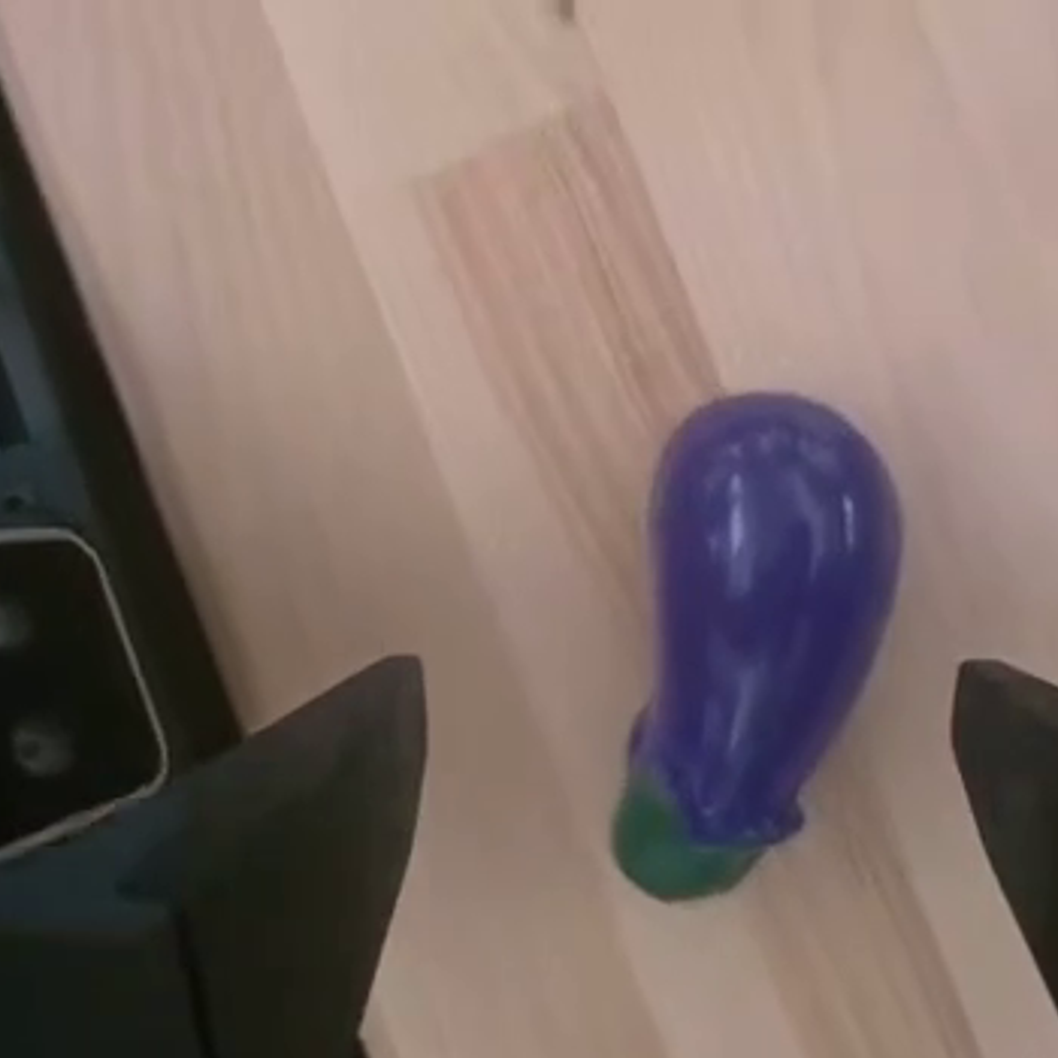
Would the purple toy eggplant be in the half of this photo touching the neighbouring image if the neighbour went on the right? Yes
Which way, left or right, should the robot turn its wrist to bring the purple toy eggplant to the middle of the picture? Right
